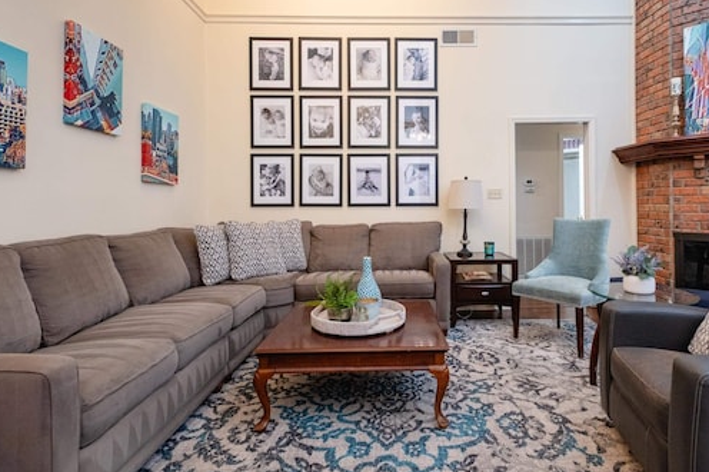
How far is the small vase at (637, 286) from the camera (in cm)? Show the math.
Edge pixels: (622, 284), (656, 286)
True span ~ 19.0 cm
Apparent span = sqrt((656 - 622)**2 + (286 - 284)**2) = 34 px
Focal length ~ 410 px
Depth = focal length * true span / apparent span = 410 * 19.0 / 34 = 229.1 cm
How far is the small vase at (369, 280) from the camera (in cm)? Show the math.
Edge pixels: (363, 257), (376, 310)
True span ~ 30.3 cm
Apparent span = sqrt((376 - 363)**2 + (310 - 257)**2) = 55 px
Depth = focal length * true span / apparent span = 410 * 30.3 / 55 = 225.9 cm
